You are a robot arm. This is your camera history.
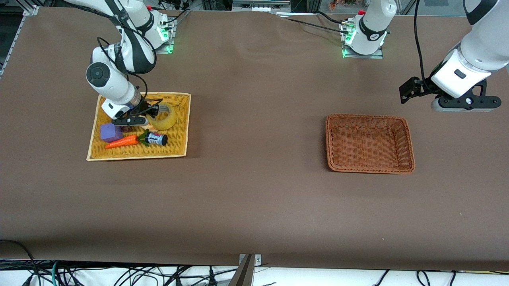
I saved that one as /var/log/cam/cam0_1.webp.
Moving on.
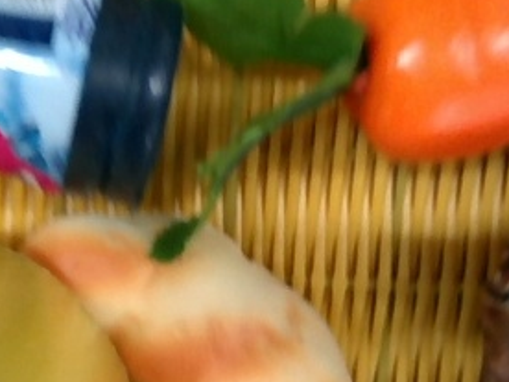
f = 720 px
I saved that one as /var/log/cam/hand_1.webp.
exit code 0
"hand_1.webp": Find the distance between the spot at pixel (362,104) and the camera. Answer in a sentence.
It's roughly 0.162 metres from the lens.

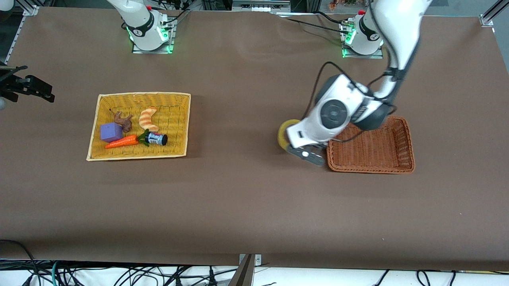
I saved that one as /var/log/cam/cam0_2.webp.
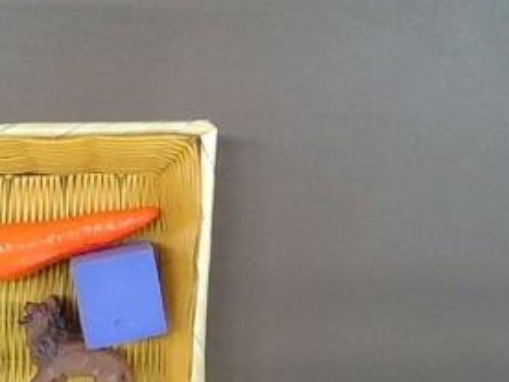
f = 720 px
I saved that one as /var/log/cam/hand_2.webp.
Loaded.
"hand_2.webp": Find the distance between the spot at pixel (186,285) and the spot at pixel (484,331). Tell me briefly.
Estimated: 0.264 metres.

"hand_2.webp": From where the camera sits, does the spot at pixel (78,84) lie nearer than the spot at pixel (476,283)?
Yes.

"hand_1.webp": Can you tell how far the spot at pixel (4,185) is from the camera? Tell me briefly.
Approximately 0.179 metres.

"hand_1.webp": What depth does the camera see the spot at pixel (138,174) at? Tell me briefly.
Approximately 0.149 metres.

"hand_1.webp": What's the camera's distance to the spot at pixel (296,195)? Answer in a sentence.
I'd say 0.189 metres.

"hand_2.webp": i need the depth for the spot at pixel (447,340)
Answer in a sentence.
It's about 0.611 metres away.

